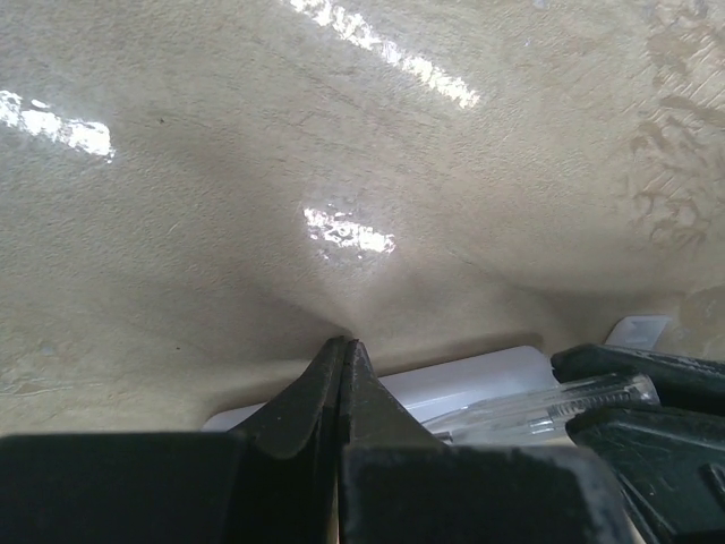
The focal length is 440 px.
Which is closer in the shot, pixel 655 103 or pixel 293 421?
pixel 293 421

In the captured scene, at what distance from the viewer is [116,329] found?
0.122 metres

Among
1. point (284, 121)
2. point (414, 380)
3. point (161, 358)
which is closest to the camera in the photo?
point (284, 121)

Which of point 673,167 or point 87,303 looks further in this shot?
point 673,167

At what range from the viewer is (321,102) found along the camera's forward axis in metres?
0.109

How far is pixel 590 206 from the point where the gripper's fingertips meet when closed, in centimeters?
9.9

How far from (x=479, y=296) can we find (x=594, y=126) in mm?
66

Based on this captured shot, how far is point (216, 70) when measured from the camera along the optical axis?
0.324 feet

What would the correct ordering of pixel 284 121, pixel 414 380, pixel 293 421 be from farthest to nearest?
pixel 414 380, pixel 284 121, pixel 293 421

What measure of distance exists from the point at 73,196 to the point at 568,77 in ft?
0.443

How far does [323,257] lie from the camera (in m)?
0.131

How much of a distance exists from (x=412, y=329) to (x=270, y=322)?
51 mm

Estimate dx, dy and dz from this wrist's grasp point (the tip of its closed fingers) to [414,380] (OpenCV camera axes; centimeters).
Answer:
(2.4, 1.2, 0.8)

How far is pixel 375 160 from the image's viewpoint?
121 mm

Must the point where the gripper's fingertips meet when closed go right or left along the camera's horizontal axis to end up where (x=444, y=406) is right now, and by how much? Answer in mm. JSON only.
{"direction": "right", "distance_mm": 34}

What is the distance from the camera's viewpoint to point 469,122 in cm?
12.4

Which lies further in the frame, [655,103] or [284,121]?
[655,103]

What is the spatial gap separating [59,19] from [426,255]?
4.21 inches

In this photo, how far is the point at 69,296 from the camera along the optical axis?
0.113 metres

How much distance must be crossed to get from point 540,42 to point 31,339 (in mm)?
158

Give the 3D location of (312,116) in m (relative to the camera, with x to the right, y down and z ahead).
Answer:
(-0.014, -0.040, 0.110)

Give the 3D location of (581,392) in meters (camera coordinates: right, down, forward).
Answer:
(0.058, 0.032, 0.120)

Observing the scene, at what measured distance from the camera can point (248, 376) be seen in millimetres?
145

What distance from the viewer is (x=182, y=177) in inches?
4.24

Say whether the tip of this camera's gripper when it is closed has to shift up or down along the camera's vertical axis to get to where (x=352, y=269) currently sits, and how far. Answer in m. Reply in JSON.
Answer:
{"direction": "up", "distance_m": 0.026}

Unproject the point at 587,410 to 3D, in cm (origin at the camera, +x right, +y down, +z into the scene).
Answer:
(5.6, 3.5, 11.4)

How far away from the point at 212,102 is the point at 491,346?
0.429 ft
